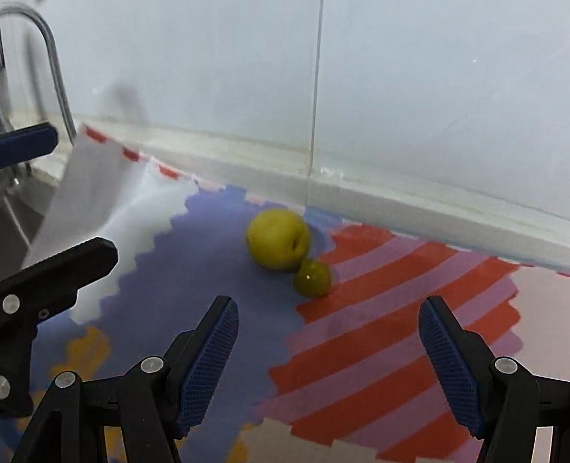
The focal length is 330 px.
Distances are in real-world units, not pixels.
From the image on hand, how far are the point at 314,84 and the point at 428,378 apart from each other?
0.24 metres

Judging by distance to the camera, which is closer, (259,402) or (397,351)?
(259,402)

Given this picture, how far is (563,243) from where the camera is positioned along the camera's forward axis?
8.44 inches

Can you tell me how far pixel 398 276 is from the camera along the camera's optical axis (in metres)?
0.25

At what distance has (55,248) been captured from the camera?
27.5 cm

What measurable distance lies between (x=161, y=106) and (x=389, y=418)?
1.154 feet

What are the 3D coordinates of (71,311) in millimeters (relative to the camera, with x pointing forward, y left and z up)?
(230, 185, -70)

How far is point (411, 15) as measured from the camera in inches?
6.86

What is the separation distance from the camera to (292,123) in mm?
273

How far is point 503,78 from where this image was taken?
173 millimetres

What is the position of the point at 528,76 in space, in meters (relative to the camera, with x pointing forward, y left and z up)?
(0.162, -0.169, 0.109)

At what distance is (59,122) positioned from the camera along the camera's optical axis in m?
0.41

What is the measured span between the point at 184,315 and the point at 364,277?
145mm

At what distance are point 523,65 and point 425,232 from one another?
16.6cm

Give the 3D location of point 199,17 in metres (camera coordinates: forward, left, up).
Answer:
(0.234, 0.082, 0.184)

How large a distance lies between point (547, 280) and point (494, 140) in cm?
14.5

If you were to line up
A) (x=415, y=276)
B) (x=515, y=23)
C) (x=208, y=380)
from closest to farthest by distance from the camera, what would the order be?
(x=208, y=380) < (x=515, y=23) < (x=415, y=276)

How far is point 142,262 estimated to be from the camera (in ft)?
0.89

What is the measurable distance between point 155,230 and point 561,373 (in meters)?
0.38

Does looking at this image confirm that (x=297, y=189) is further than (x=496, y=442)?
Yes

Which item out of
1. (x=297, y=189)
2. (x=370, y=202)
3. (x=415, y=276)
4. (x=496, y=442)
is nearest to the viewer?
(x=496, y=442)

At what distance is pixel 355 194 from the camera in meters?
0.28

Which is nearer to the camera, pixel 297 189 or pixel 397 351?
pixel 397 351
